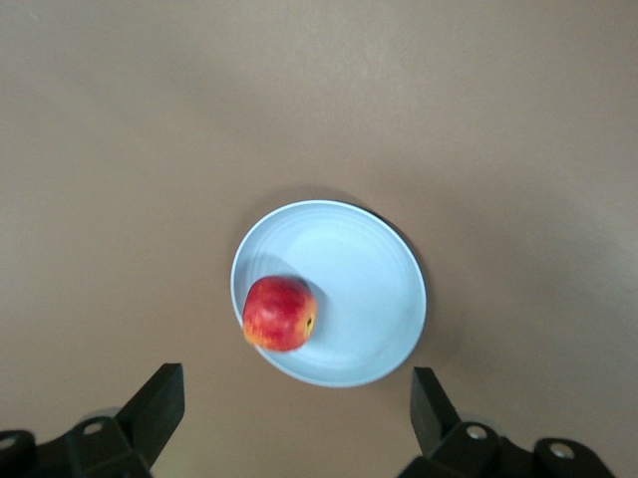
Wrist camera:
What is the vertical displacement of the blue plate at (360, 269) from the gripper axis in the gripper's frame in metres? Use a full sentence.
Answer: Seen from the wrist camera, the blue plate sits off the gripper axis vertically, at 0.017 metres up.
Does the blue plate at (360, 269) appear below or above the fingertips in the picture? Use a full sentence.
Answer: In the picture, the blue plate at (360, 269) is above the fingertips.
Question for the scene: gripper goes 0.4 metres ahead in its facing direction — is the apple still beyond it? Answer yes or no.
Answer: no
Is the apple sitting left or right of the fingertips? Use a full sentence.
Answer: Relative to the gripper, the apple is on the left.
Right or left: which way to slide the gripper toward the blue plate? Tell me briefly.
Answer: The blue plate is positioned to the gripper's right.
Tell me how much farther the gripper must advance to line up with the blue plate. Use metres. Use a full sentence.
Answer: Counting only the direction the gripper points, the blue plate is ahead of the jaw tips by 0.223 metres.
